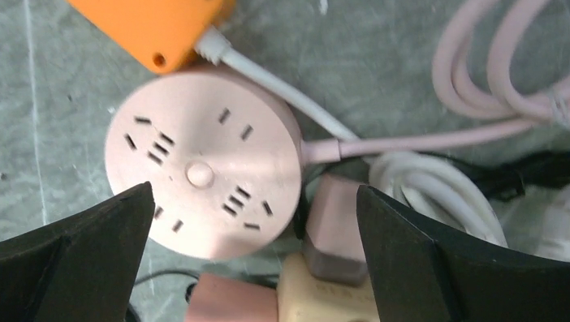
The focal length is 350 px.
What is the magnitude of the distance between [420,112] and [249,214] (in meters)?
0.100

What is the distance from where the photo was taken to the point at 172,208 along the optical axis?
18.1cm

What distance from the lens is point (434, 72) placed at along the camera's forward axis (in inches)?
5.86

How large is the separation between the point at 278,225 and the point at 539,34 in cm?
15.0

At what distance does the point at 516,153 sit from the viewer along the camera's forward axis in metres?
0.184

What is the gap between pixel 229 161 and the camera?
168 mm

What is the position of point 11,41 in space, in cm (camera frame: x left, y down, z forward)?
(15.3, -6.6, 18.5)

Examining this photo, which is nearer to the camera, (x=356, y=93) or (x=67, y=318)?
(x=67, y=318)

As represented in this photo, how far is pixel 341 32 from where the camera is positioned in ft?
0.554

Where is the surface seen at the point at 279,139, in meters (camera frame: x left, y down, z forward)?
(0.003, -0.010, 0.161)

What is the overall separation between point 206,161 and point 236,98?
0.035 metres

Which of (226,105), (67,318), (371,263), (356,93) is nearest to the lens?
(67,318)

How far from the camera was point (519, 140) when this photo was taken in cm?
18.1

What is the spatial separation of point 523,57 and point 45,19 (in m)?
0.242

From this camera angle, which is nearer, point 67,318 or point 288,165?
point 67,318

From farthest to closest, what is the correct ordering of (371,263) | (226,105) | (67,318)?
1. (226,105)
2. (371,263)
3. (67,318)

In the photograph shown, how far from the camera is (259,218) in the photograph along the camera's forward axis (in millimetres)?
179

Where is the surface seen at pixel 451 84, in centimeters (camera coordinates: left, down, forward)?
(-7.0, -3.2, 14.9)

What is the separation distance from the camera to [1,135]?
0.208 m

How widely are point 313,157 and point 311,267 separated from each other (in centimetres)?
5.2

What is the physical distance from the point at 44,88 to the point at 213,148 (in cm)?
11.4

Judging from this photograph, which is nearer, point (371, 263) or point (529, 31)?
point (371, 263)

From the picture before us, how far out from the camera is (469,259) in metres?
0.071
